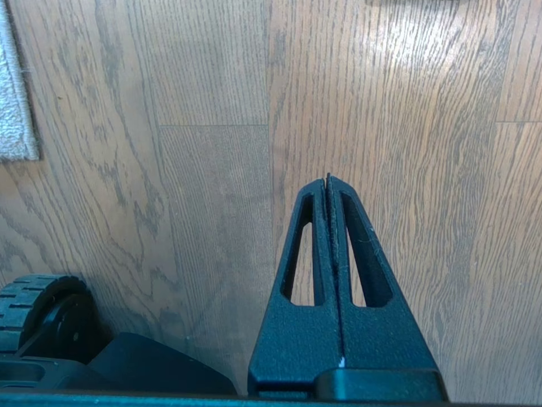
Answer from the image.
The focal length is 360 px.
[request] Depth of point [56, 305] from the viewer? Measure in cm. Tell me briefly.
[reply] The depth is 44.2 centimeters.
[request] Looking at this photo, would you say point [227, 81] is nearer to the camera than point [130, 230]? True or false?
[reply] true
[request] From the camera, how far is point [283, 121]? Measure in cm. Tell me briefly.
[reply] It's 40.3 centimeters away.
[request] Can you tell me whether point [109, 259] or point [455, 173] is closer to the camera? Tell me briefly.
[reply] Point [455, 173], by the look of it.
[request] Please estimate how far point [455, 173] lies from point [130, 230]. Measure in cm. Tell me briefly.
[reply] Somewhere around 40.5 centimeters.
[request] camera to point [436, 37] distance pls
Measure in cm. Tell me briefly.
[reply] 35.8 centimeters or so.
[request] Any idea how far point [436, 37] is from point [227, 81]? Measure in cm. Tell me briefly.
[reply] They're about 22.2 centimeters apart.
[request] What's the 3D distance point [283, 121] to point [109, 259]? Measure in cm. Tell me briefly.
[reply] Around 29.4 centimeters, point to point.
